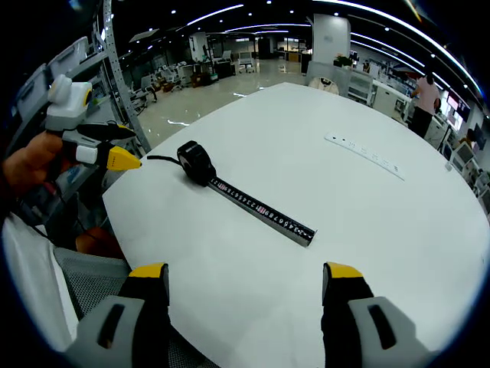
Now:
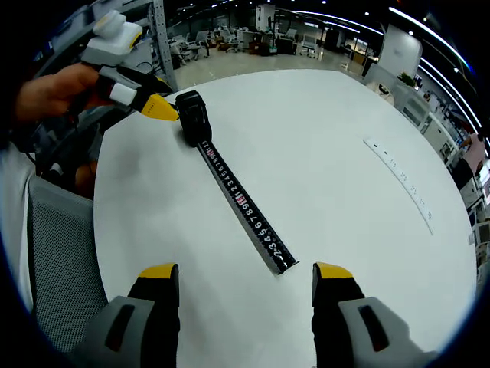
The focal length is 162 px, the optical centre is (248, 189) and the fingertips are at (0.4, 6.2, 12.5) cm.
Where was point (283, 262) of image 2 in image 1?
[308, 235]
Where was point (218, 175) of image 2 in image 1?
[237, 200]
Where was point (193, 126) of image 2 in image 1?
[202, 170]
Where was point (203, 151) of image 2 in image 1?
[215, 187]
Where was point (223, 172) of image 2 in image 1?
[239, 196]
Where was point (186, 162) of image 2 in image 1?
[205, 200]
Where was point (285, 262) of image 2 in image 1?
[309, 235]
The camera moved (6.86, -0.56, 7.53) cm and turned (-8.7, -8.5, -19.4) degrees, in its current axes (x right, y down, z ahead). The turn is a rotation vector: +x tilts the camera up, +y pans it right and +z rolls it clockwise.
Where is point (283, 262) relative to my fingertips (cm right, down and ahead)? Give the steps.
Match in image 1: (308, 235)
Lens distortion: small
Without the rotation = (308, 235) rotated by (8.7, 8.5, 19.4) degrees = (318, 233)
Parallax in x = 318 − 283 = 35 px
Pixels from centre = 318 − 248 = 70 px
Depth = (focal length × move right − pixels from centre × move ahead) / parallax = (162 × 6.86 − 70 × 7.53) / 35 = (1111.32 − 527.1) / 35 = 584.22 / 35 = 16.7 cm
Right of the camera ≈ 4.0 cm
Down from the camera ≈ 8.2 cm
From the fingertips = (right, down, depth) − fingertips = (4.0, 8.2, 16.7) − (0.4, 6.2, 12.5) = (3.6, 2.0, 4.2) cm
Between the fingers? no
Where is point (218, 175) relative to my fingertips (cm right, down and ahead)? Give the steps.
Match in image 1: (237, 200)
Lens distortion: small
Without the rotation = (237, 200) rotated by (8.7, 8.5, 19.4) degrees = (262, 176)
Parallax in x = 262 − 218 = 44 px
Pixels from centre = 262 − 248 = 14 px
Depth = (focal length × move right − pixels from centre × move ahead) / parallax = (162 × 6.86 − 14 × 7.53) / 44 = (1111.32 − 105.42) / 44 = 1005.9 / 44 = 22.9 cm
Right of the camera = (x − centre x) × depth / focal length = (218 − 248) × 22.9 / 162 = -4.2 cm
Down from the camera = (y − centre y) × depth / focal length = (175 − 189) × 22.9 / 162 = -2.0 cm
From the fingertips = (right, down, depth) − fingertips = (-4.2, -2.0, 22.9) − (0.4, 6.2, 12.5) = (-4.6, -8.2, 10.4) cm
Between the fingers? no
